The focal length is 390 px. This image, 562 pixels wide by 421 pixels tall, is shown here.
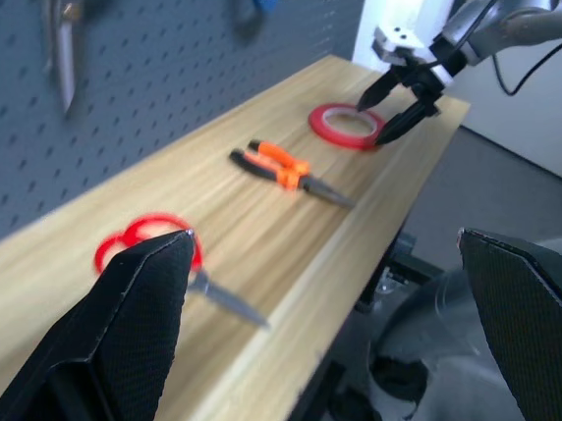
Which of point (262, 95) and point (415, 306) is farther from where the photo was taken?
point (262, 95)

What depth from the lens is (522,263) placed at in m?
0.076

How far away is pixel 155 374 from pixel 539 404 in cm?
7.3

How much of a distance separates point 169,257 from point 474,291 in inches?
2.98

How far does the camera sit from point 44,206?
369 mm

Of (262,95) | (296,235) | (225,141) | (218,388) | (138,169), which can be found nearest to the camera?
(218,388)

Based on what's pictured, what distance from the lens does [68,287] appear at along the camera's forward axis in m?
0.318

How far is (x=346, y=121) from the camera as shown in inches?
22.48

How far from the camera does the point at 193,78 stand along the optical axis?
462 millimetres

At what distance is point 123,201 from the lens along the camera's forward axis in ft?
1.308

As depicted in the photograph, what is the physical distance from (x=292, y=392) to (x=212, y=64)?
38.5cm

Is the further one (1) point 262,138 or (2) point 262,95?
(2) point 262,95

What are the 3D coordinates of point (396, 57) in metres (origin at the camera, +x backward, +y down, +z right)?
(-0.442, -0.177, 0.133)

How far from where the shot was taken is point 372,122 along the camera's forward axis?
0.568 metres

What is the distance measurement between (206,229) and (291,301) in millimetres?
113

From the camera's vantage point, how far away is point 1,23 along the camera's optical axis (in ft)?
0.880

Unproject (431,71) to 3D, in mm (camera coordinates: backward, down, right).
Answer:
(-438, -161, 173)

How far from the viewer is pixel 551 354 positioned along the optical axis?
0.066m

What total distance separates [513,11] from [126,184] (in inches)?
17.69

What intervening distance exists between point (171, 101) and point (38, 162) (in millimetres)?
160

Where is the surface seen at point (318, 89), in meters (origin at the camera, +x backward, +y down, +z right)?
(-0.640, -0.200, 0.063)

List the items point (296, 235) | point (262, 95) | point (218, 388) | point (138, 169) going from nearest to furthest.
point (218, 388)
point (296, 235)
point (138, 169)
point (262, 95)

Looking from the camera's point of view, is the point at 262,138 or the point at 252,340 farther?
the point at 262,138
